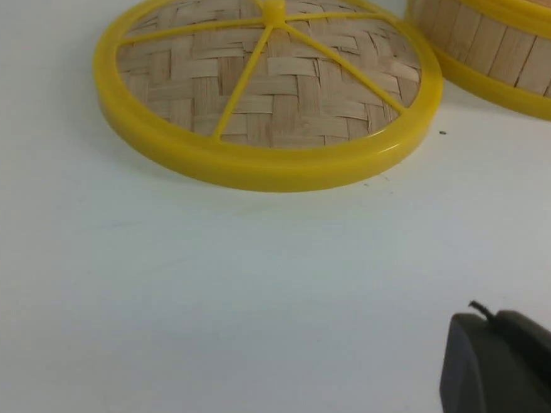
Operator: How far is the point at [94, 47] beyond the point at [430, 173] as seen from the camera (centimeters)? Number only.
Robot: 6.7
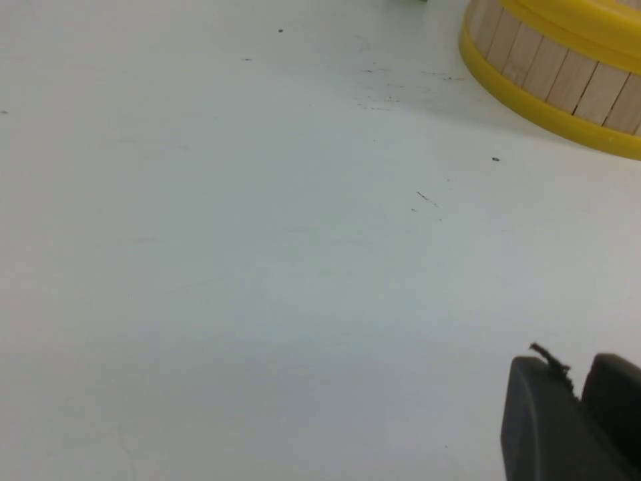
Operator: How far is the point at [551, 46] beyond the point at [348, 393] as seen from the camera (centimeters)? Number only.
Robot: 12.4
